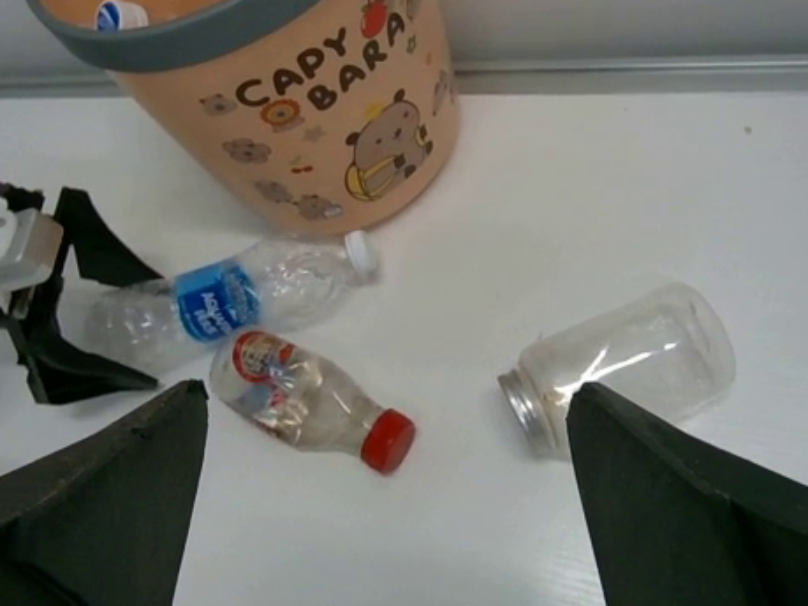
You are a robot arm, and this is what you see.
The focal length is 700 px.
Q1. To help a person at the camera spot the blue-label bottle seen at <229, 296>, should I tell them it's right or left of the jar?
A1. left

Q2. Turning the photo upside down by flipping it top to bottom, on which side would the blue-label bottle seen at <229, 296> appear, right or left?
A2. left

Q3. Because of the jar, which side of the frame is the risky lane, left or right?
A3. right

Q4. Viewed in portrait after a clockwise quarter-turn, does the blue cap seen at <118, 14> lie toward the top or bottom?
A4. top

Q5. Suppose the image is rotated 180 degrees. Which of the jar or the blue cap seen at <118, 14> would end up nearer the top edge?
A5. the jar

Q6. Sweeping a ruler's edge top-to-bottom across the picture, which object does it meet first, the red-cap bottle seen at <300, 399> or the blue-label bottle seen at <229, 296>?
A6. the blue-label bottle

